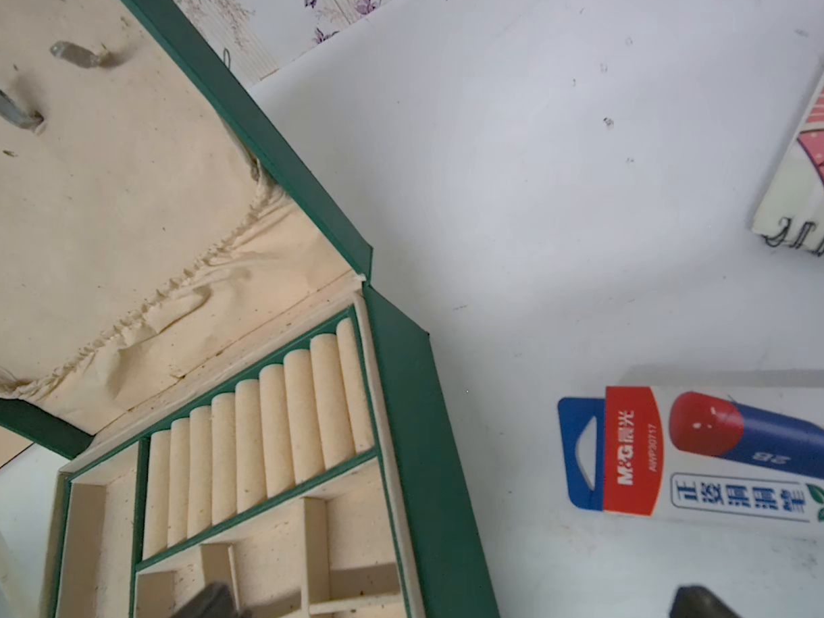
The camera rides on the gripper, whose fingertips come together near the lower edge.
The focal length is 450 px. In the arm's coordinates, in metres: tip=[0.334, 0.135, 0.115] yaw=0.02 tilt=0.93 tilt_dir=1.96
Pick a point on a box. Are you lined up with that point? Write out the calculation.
Box: pixel (100, 252)
Where the gripper would land if lowered vertically: (566, 579)
Gap right in the image ≈ -0.183 m
Gap up in the image ≈ 0.132 m
Image right, in the arm's axes = (cos(yaw), sin(yaw)) = (cos(0.02), sin(0.02)) = (1.000, 0.020)
Image up, in the arm's axes = (-sin(yaw), cos(yaw)) = (-0.020, 1.000)
Move = gap right · image right + gap up · image up = -0.183 · (1.000, 0.020) + 0.132 · (-0.020, 1.000) = (-0.186, 0.128) m
Goal = tip + move = (0.334, 0.135) + (-0.186, 0.128) = (0.148, 0.263) m
Length of the move = √((-0.186)² + 0.128²) = 0.226 m
Lined up (within 0.02 m)? 0.226 ≥ 0.02, so no
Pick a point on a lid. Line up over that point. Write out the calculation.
Lid: pixel (38, 210)
Where the gripper would land if lowered vertically: (566, 579)
Gap right in the image ≈ -0.188 m
Gap up in the image ≈ 0.139 m
Image right, in the arm's axes = (cos(yaw), sin(yaw)) = (cos(0.02), sin(0.02)) = (1.000, 0.020)
Image up, in the arm's axes = (-sin(yaw), cos(yaw)) = (-0.020, 1.000)
Move = gap right · image right + gap up · image up = -0.188 · (1.000, 0.020) + 0.139 · (-0.020, 1.000) = (-0.191, 0.135) m
Goal = tip + move = (0.334, 0.135) + (-0.191, 0.135) = (0.143, 0.270) m
Length of the move = √((-0.191)² + 0.135²) = 0.234 m
Lined up to begin with (within 0.02 m)? 0.234 ≥ 0.02, so no
